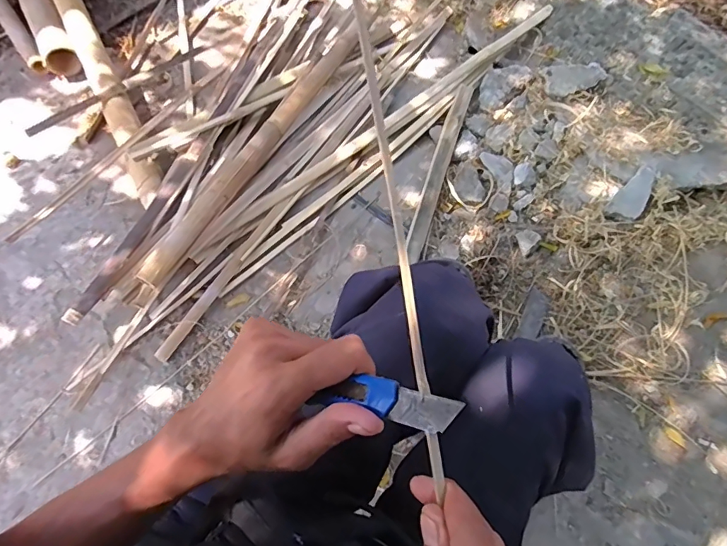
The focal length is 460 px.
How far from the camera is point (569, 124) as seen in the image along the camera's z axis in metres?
1.094

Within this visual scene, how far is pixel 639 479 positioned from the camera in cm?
84.4

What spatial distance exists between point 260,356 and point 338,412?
0.055m

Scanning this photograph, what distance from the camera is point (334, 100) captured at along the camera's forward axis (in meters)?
1.234

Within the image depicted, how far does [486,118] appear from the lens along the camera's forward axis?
1.151m

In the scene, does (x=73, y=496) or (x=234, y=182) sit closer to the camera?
(x=73, y=496)

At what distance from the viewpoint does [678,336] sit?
92.6 cm

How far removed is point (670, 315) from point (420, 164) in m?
0.662

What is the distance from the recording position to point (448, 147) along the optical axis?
1.123 meters

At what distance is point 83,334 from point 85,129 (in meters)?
0.567

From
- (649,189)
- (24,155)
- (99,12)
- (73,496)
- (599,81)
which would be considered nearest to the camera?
(73,496)

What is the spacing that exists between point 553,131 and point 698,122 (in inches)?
13.09

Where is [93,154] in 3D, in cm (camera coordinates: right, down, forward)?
(-68.4, -30.3, 122.8)

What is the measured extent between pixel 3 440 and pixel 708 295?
4.882 ft

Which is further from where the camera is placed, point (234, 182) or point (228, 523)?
point (234, 182)

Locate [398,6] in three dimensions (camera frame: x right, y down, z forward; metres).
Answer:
(0.112, -0.834, 1.432)

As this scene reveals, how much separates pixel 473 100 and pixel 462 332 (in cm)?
96.1

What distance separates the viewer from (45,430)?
95.7 cm

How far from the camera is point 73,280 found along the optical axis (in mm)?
1063

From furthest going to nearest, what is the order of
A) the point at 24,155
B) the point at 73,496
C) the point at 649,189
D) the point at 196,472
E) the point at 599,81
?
the point at 24,155, the point at 599,81, the point at 649,189, the point at 73,496, the point at 196,472

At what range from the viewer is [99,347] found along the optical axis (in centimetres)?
98.5

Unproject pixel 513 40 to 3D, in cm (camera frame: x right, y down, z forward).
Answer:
(40.5, -62.0, 120.1)

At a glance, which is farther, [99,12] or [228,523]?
[99,12]
